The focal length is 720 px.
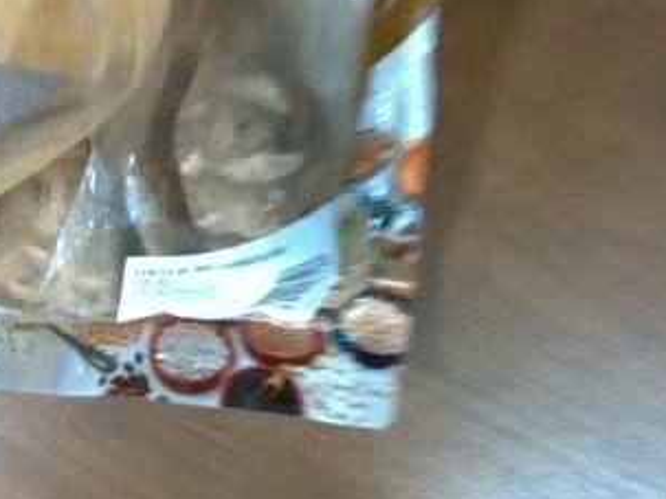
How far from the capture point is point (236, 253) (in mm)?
139

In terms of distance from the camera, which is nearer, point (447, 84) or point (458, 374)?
point (447, 84)

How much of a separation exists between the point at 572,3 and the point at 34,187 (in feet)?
0.39

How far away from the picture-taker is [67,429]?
21.8 centimetres

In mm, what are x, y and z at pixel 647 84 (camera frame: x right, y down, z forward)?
(70, -37, 163)

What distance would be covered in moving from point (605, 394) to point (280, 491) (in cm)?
9.9

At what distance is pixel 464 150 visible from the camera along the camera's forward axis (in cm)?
17.3

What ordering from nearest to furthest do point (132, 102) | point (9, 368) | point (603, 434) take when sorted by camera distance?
point (132, 102) → point (9, 368) → point (603, 434)

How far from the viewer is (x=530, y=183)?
0.571 ft

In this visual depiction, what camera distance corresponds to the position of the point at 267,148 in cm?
13.5

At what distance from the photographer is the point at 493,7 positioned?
0.528 ft

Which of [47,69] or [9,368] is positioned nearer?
[9,368]

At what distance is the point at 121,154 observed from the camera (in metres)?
0.12

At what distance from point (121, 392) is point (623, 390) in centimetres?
12.9

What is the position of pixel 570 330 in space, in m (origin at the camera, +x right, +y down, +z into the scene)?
(0.061, 0.021, 0.187)

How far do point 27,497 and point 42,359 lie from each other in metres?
0.10

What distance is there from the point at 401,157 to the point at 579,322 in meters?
0.07

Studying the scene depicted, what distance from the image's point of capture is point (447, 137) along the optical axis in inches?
6.78

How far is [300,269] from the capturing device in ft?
0.50

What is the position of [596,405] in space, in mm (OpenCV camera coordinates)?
(71, 42, 194)

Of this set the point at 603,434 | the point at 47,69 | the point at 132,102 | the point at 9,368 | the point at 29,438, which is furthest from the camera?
the point at 29,438

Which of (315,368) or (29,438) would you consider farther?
(29,438)
